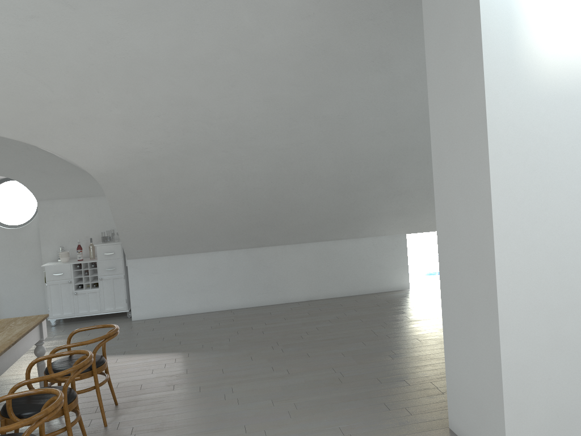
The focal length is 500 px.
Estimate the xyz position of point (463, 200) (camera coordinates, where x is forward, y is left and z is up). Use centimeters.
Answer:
(317, -109, 1)

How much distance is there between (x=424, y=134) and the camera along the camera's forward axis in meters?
6.16

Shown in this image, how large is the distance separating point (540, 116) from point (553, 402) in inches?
66.1

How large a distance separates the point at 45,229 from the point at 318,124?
4.87 m

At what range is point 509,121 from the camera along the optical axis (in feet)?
9.44

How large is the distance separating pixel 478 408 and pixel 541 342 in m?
0.61

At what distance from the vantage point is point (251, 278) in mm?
7749

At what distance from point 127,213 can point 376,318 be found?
3.51 metres

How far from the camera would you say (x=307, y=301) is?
7.85 m

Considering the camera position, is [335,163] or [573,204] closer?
[573,204]

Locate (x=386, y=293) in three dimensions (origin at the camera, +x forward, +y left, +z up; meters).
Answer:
(8.05, -1.53, -1.44)

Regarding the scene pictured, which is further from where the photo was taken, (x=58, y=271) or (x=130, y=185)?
(x=58, y=271)

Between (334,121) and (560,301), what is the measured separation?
3.32 meters

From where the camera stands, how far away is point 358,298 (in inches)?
308

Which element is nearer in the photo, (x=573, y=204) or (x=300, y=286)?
(x=573, y=204)

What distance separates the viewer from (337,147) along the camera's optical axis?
610 cm

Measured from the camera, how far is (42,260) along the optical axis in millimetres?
7875

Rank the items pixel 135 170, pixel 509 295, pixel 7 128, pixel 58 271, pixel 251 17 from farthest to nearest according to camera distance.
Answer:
pixel 58 271, pixel 135 170, pixel 7 128, pixel 251 17, pixel 509 295

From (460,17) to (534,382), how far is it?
7.24ft

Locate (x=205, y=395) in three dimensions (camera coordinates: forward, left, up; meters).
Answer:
(4.49, 0.76, -1.72)

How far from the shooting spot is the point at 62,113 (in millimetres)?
4961

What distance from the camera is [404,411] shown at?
3.91 meters

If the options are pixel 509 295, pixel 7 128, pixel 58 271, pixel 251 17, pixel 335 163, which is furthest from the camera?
pixel 58 271
